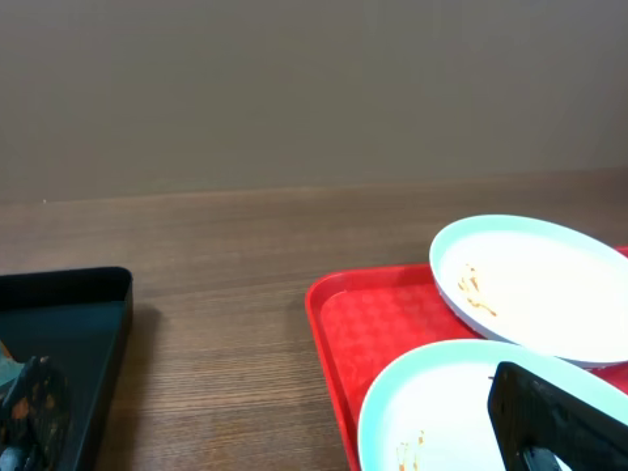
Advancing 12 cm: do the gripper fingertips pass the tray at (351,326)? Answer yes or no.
no
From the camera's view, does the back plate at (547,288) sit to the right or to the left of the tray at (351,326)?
right
